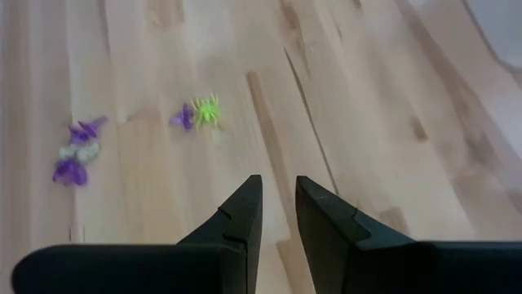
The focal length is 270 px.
Operator: how far in front of the tool tip is the small purple trinket at pixel <182, 118>, along the approach
Robot: roughly 14.3 centimetres
Operator: how far in front of the tool tip is the spider at pixel <205, 106>, along the approach
Robot: roughly 14.8 centimetres
Operator: Horizontally speaking, is the small purple trinket at pixel <182, 118> right of the tool tip?
Robot: no
